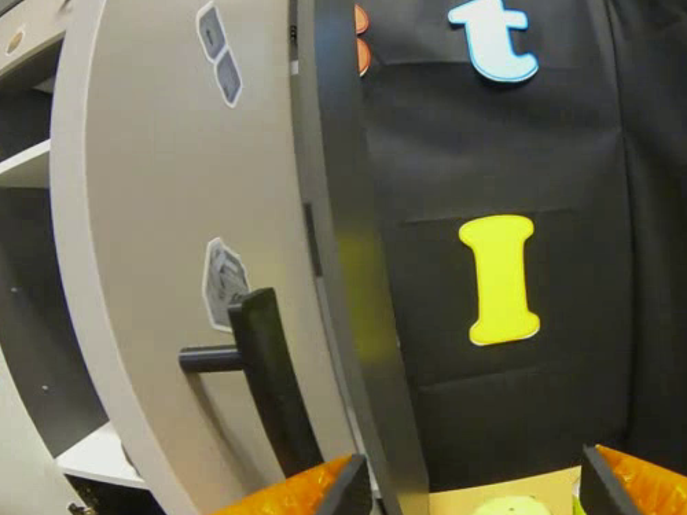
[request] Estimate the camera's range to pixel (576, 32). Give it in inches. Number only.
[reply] 34.7
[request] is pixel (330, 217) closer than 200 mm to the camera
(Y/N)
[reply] N.
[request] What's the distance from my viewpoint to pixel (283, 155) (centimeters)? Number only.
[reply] 31.6
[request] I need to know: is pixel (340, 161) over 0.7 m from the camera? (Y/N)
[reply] N.
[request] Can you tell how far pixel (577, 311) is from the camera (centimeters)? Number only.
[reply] 92.9
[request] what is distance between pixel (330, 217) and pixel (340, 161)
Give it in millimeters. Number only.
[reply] 88
